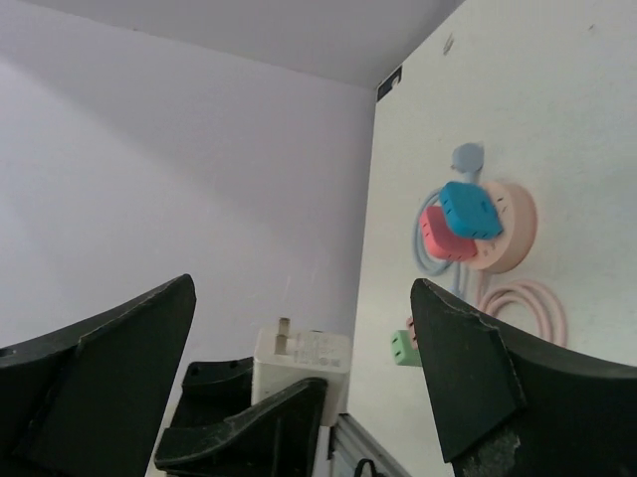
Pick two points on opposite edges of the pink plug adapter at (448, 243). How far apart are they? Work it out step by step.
Actual size ≈ 6.8 cm
Opposite edges: (421, 215), (464, 260)
Apparent size = √((464 − 421)² + (260 − 215)²) = 62 px
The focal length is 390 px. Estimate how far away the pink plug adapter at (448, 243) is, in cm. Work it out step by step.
Distance from the camera = focal length × actual size / apparent size = 390 × 6.8 / 62 = 42.8 cm
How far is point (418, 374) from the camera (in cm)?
57.0
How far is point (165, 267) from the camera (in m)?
0.76
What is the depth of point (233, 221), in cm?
80.6
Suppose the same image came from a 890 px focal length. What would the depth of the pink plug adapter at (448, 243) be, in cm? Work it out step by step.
Distance from the camera = focal length × actual size / apparent size = 890 × 6.8 / 62 = 97.6 cm
